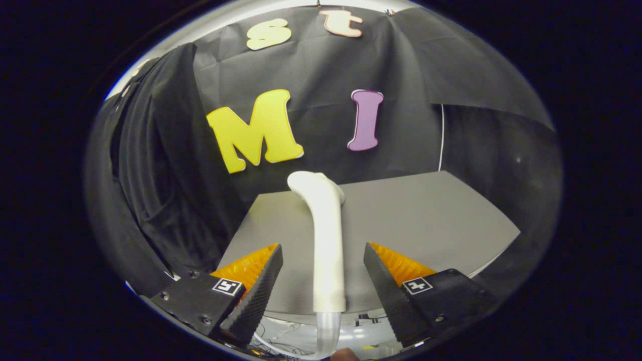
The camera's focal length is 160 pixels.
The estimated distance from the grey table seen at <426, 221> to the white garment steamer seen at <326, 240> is 17.7 cm.
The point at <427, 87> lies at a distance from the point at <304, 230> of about 78.2 cm.
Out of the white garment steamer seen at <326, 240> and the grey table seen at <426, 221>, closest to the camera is the white garment steamer.
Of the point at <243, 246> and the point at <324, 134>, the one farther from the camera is the point at <324, 134>.
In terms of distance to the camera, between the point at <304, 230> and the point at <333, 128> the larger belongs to the point at <333, 128>.
